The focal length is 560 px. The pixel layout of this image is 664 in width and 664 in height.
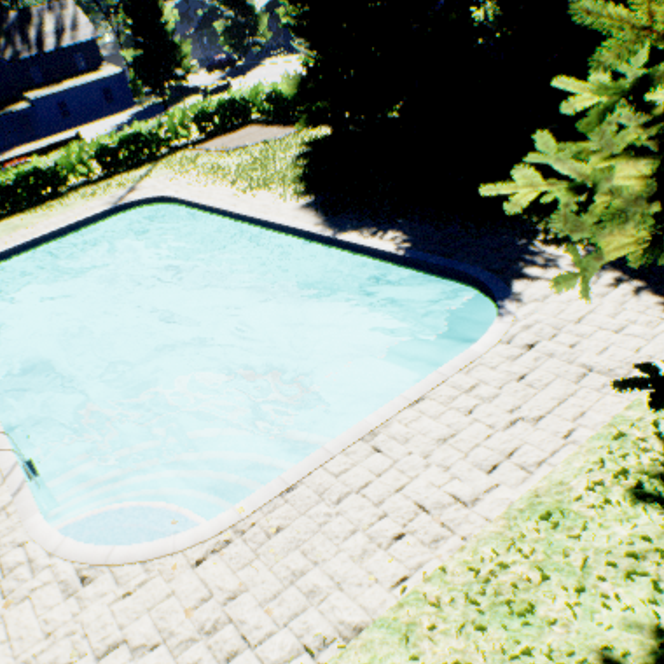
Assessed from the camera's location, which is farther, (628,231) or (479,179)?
(479,179)

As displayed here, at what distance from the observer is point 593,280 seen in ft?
37.8

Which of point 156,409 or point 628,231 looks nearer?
point 628,231

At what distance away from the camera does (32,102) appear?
5468 cm

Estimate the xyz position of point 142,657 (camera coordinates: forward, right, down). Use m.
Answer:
(5.96, -2.19, 3.77)

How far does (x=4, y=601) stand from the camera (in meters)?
6.90

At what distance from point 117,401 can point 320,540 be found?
1017 cm

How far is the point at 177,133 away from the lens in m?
33.2

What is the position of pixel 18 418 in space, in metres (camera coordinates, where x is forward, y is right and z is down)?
(15.60, -9.39, 2.59)

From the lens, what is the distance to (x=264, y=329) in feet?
56.7

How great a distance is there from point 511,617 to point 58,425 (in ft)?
42.8

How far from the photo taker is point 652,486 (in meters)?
7.09

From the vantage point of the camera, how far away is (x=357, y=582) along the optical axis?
6459mm

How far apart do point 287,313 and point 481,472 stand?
11.1m

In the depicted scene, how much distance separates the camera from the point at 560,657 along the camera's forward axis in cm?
546

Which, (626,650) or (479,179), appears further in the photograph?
(479,179)

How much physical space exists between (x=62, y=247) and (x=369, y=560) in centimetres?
2187

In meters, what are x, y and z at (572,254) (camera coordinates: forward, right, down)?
(6.57, 2.59, -0.82)

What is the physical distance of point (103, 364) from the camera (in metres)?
17.6

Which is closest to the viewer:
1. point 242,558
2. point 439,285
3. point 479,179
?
point 242,558

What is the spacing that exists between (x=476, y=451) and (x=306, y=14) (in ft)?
69.7

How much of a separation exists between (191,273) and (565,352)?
1736 centimetres

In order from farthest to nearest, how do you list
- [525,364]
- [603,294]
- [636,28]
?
[603,294] → [525,364] → [636,28]
